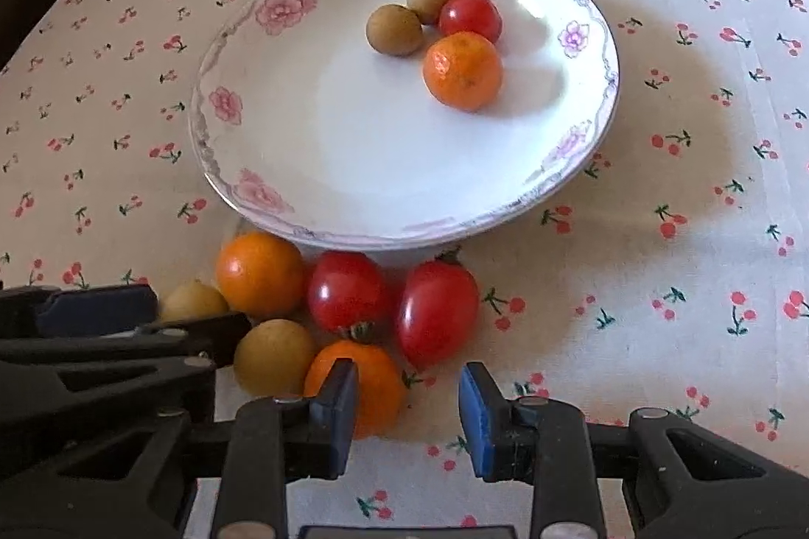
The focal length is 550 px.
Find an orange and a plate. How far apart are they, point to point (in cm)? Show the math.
Orange: at (460, 68), depth ≈ 21.3 cm
Plate: at (326, 138), depth ≈ 23.7 cm
Offset in the image plane ≈ 6.2 cm
Depth offset = 23.7 - 21.3 = 2.4 cm
Total distance = √(offset in the image plane² + depth offset²) = √(6.2² + 2.4²) = 6.6 cm
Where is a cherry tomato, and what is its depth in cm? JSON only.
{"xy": [468, 12], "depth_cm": 23.2}
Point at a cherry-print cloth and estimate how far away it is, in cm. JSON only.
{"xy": [739, 268], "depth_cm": 19.0}
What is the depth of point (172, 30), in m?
0.300
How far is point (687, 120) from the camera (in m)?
0.222
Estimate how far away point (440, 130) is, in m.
0.231
